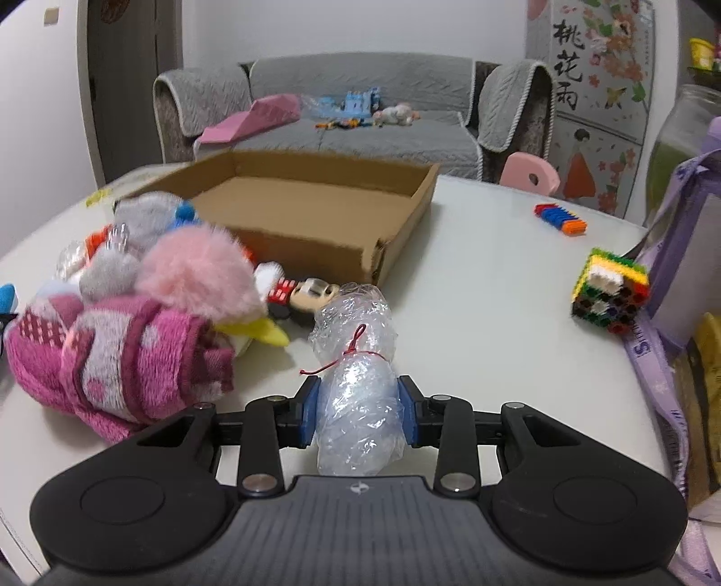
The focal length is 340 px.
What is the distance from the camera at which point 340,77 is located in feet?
4.520

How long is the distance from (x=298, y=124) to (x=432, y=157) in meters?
0.609

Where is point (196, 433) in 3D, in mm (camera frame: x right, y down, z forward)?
(-41, 31, 73)

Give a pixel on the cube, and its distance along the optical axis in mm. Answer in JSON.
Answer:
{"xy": [611, 293], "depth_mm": 197}

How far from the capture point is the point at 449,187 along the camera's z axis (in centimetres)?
45.2

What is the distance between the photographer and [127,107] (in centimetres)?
161.0

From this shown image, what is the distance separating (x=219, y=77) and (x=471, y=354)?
171.3 centimetres

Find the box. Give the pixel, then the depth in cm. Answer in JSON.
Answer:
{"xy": [316, 199], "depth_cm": 39.5}

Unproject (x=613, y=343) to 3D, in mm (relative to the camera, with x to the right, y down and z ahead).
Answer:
(203, 27, 211)

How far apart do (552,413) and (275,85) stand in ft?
6.137

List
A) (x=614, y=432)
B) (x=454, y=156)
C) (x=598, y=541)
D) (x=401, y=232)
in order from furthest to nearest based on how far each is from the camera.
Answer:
(x=454, y=156), (x=401, y=232), (x=614, y=432), (x=598, y=541)

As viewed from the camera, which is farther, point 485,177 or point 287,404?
point 485,177

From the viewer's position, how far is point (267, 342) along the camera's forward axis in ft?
0.640

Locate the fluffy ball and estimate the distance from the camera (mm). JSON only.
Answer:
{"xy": [198, 275], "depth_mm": 149}

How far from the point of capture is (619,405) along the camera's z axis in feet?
0.548

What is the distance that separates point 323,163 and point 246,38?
1801mm

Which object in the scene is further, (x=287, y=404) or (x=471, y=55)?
(x=471, y=55)

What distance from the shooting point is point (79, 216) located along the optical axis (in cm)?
42.3

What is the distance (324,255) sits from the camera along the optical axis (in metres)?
0.219

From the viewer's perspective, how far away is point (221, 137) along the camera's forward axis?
45.30 inches

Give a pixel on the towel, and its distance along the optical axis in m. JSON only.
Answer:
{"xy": [122, 361], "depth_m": 0.116}
